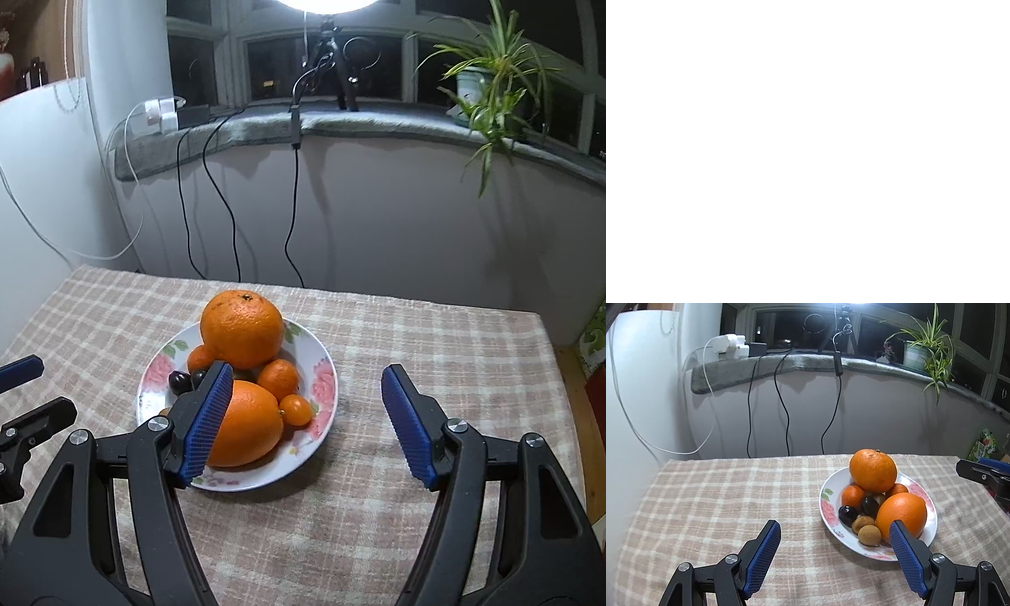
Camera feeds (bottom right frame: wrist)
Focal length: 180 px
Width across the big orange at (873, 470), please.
About 2.8 inches across.
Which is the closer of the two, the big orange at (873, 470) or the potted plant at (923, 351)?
The closer one is the big orange.
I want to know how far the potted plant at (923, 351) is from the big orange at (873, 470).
20.6 inches
